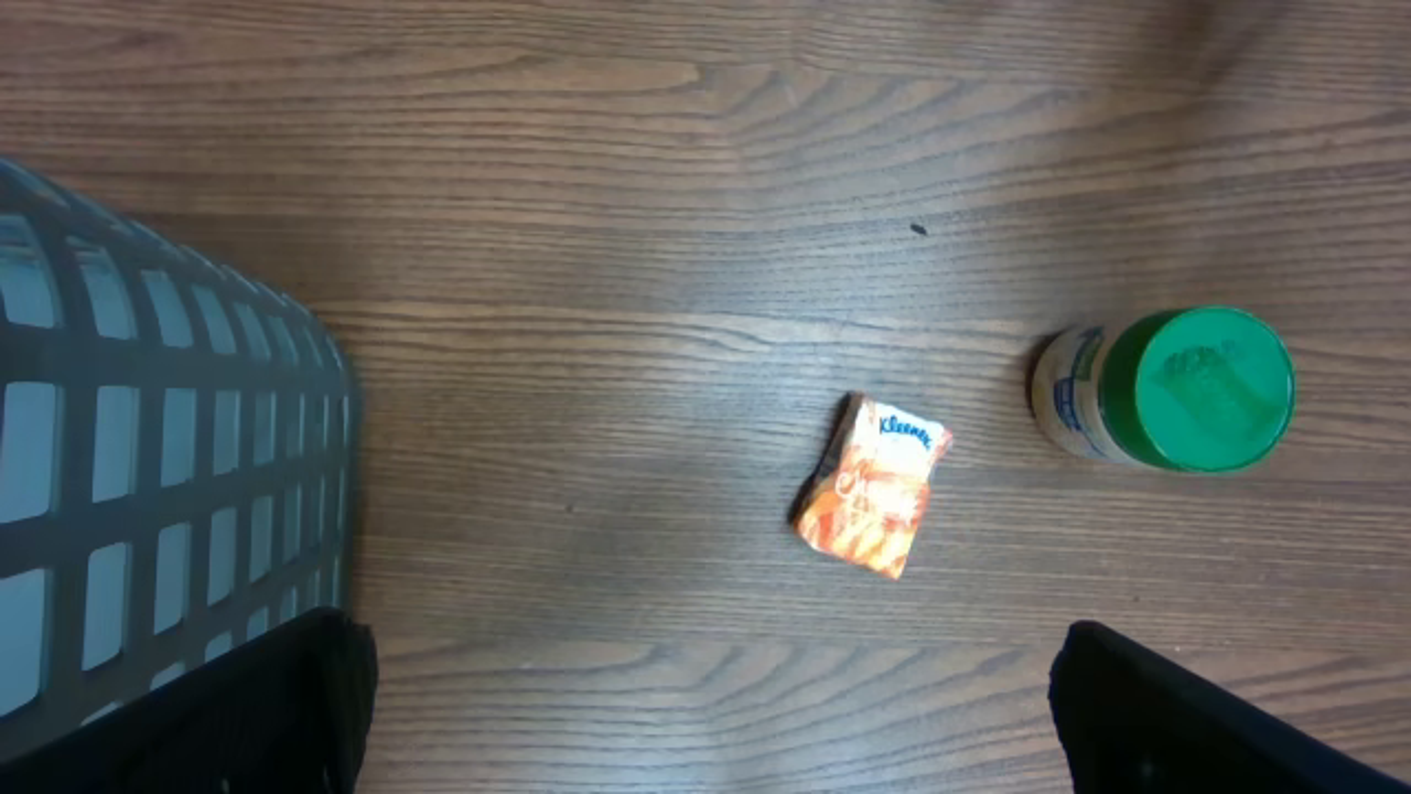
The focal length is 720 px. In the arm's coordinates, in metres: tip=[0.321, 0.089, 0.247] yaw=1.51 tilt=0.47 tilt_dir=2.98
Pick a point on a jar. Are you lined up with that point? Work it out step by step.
Jar: at (1162, 387)
Spot straight below the gripper: (678, 474)
Offset right in the picture ≈ 0.186 m
Offset up in the picture ≈ 0.041 m
Picture right, in the arm's axes = (cos(yaw), sin(yaw)) = (cos(1.51), sin(1.51)) = (0.061, 0.998)
Picture up, in the arm's axes = (-sin(yaw), cos(yaw)) = (-0.998, 0.061)
Move = offset right × picture right + offset up × picture up = 0.186 × (0.061, 0.998) + 0.041 × (-0.998, 0.061) = (-0.030, 0.188) m
Goal = tip + move = (0.321, 0.089) + (-0.030, 0.188) = (0.291, 0.277) m
Length of the move = √((-0.030)² + 0.188²) = 0.190 m
Lined up (within 0.02 m)? 0.190 ≥ 0.02, so no
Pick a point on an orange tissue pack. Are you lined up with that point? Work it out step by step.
Orange tissue pack: at (869, 488)
Spot straight below the gripper: (678, 474)
Offset right in the picture ≈ 0.086 m
Offset up in the picture ≈ -0.004 m
Picture right, in the arm's axes = (cos(yaw), sin(yaw)) = (cos(1.51), sin(1.51)) = (0.061, 0.998)
Picture up, in the arm's axes = (-sin(yaw), cos(yaw)) = (-0.998, 0.061)
Move = offset right × picture right + offset up × picture up = 0.086 × (0.061, 0.998) + (-0.004) × (-0.998, 0.061) = (0.009, 0.086) m
Goal = tip + move = (0.321, 0.089) + (0.009, 0.086) = (0.330, 0.175) m
Length of the move = √(0.009² + 0.086²) = 0.086 m
Lined up (within 0.02 m)? 0.086 ≥ 0.02, so no
